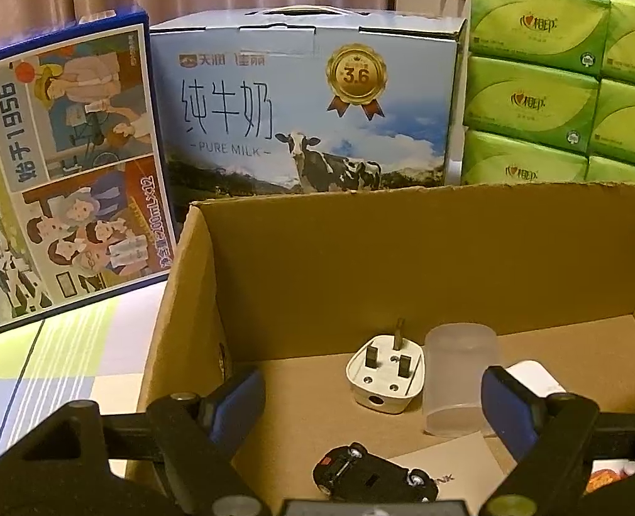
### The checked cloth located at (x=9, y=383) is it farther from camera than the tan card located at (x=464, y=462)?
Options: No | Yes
Yes

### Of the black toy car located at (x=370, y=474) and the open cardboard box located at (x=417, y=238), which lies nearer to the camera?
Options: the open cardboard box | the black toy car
the black toy car

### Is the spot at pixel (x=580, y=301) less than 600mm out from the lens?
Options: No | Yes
Yes

